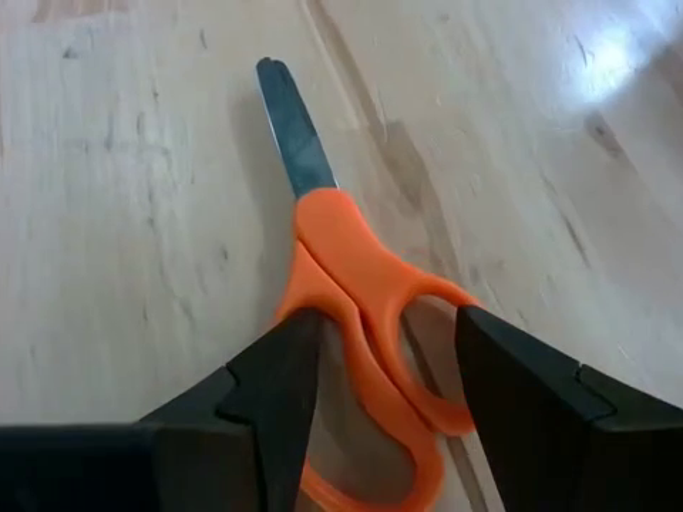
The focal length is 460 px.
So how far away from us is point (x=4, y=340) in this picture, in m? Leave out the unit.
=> 0.110
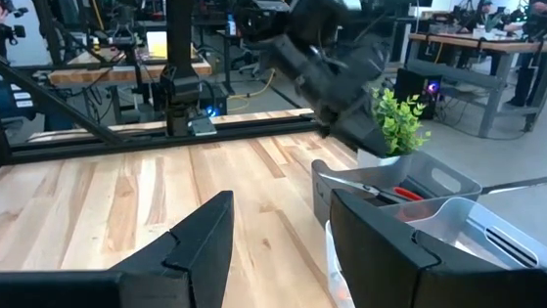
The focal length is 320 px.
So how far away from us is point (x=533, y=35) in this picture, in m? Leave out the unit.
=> 2.869
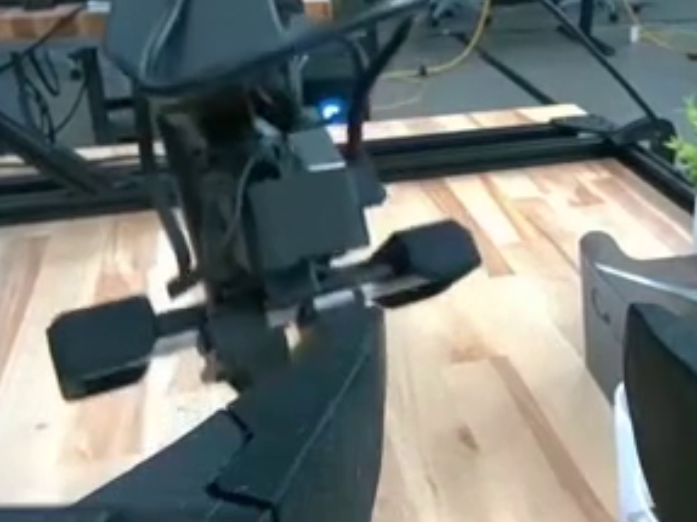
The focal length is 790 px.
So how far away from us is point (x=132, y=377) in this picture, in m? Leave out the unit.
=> 0.361
